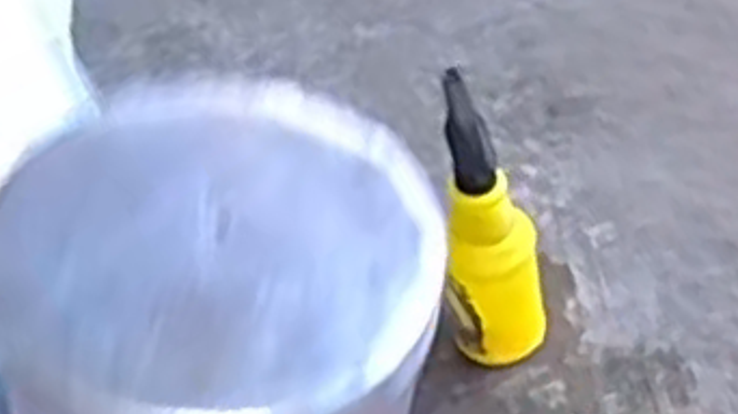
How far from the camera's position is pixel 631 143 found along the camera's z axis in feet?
3.98

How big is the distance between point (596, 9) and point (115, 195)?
3.973 feet

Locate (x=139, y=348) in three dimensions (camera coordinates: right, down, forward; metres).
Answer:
(-0.036, 0.022, 0.216)

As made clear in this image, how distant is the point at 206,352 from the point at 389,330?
0.03 meters

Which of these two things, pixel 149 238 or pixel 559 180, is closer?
pixel 149 238

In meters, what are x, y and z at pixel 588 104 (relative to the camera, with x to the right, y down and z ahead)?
(0.212, -0.100, 1.277)

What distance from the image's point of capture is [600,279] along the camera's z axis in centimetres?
111.5

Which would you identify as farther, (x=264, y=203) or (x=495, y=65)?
(x=495, y=65)

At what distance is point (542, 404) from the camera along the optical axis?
1038 mm

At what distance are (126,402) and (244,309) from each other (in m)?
0.02

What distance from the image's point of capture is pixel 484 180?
0.92 meters

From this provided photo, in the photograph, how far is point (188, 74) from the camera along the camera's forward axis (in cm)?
143.0

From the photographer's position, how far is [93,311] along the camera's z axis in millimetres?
220

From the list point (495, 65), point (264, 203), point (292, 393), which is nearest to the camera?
point (292, 393)

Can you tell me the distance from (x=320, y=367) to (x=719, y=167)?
1005 millimetres

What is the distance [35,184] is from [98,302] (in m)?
0.03

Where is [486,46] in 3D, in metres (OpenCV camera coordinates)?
(0.123, -0.168, 1.389)

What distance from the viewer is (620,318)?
108.5cm

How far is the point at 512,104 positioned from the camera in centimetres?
131.6

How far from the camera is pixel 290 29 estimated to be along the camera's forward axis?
4.817 feet

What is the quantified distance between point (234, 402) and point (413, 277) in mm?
40

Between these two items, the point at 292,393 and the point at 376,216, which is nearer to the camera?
the point at 292,393

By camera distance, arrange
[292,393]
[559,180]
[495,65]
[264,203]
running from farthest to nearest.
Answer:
[495,65] → [559,180] → [264,203] → [292,393]
